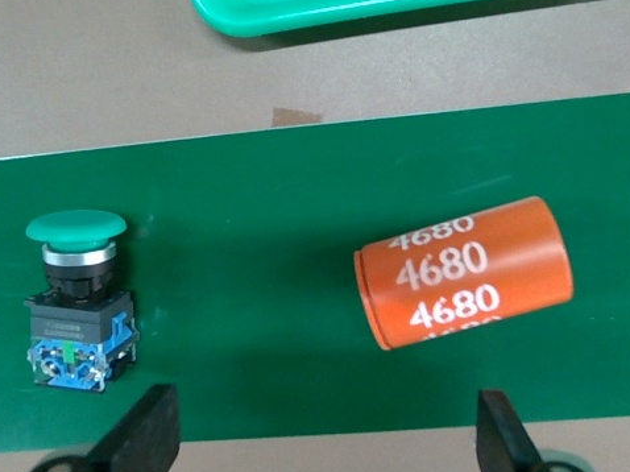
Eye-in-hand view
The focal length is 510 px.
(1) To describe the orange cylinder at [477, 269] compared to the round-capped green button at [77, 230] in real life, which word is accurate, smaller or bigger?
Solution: Bigger.
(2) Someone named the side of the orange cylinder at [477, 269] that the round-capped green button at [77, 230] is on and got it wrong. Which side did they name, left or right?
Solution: Right.
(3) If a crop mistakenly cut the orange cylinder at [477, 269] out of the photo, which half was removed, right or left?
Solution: Right.
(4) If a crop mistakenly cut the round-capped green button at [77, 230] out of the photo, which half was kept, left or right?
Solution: Right.
